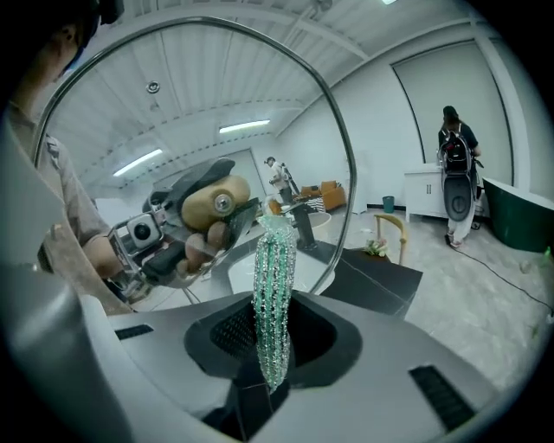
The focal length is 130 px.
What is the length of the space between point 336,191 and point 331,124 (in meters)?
1.591

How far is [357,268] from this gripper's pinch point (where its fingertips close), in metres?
0.333

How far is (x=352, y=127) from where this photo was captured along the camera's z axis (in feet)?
6.734

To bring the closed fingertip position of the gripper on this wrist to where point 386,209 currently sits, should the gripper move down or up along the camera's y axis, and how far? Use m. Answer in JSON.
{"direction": "up", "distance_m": 0.360}

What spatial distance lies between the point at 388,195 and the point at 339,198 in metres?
1.125

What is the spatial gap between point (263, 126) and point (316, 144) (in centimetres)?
177.5

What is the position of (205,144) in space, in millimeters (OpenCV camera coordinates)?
(-2145, -2425, 3238)

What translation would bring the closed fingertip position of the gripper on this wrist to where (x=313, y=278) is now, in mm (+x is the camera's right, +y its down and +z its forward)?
(120, 109, 275)

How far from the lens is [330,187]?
3.060 m

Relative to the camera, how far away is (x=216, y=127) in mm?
2599

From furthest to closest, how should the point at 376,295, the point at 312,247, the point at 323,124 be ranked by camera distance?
the point at 323,124, the point at 312,247, the point at 376,295

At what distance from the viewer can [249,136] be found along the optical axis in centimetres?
372.3

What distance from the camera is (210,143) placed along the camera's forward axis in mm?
3260

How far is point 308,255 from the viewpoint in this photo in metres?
0.484

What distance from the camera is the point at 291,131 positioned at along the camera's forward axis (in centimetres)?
351.4

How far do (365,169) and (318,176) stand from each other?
138.9 cm

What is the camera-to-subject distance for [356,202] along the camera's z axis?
2.409m

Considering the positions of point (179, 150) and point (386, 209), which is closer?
point (386, 209)

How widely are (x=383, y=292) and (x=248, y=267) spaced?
509 millimetres

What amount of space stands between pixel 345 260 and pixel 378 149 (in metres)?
2.700

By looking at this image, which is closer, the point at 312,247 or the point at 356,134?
the point at 312,247

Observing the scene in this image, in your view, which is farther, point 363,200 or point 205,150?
point 205,150

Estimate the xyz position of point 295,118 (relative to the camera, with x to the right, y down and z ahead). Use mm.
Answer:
(520, -3077, 3109)

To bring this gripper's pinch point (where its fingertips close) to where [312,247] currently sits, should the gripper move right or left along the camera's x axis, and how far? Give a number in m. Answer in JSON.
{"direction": "right", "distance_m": 0.148}

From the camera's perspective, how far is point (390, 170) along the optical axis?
6.015 feet

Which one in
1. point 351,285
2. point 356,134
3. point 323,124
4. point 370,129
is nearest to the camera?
point 351,285

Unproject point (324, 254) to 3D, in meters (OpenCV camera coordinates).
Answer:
(0.170, 0.105, 0.454)
